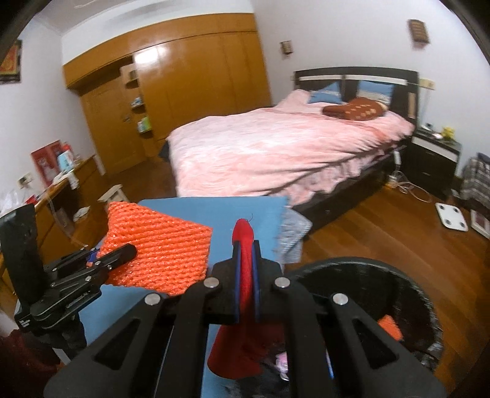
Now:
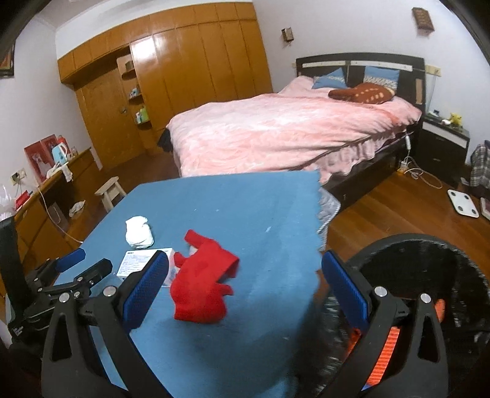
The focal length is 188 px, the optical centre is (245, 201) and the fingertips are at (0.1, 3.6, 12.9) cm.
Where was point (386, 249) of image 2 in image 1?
[323, 269]
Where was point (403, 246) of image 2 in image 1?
[340, 267]
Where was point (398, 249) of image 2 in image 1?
[335, 269]
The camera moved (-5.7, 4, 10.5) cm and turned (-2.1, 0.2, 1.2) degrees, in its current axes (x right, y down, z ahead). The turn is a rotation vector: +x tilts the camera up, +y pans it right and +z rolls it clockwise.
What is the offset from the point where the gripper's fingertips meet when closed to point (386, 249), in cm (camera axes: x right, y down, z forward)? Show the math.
In image 1: (323, 269)
Lens distortion: too large to triangulate
Estimated depth ≈ 20.0 cm
Right of the camera ≈ 19.5 cm
Down from the camera ≈ 6.8 cm
From the fingertips = (right, down, depth) − fingertips = (19.5, 6.8, 20.0) − (0.1, 3.6, 12.9) = (19.4, 3.2, 7.1) cm
If I closed now, would that point be between the fingertips? no
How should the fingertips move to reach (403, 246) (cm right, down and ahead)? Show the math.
In image 1: (340, 267)
Lens distortion: too large to triangulate
Estimated depth ≈ 19.8 cm
Right of the camera ≈ 23.2 cm
Down from the camera ≈ 6.7 cm
From the fingertips = (right, down, depth) − fingertips = (23.2, 6.7, 19.8) − (0.1, 3.6, 12.9) = (23.1, 3.1, 6.9) cm
If I closed now, would that point be between the fingertips? no
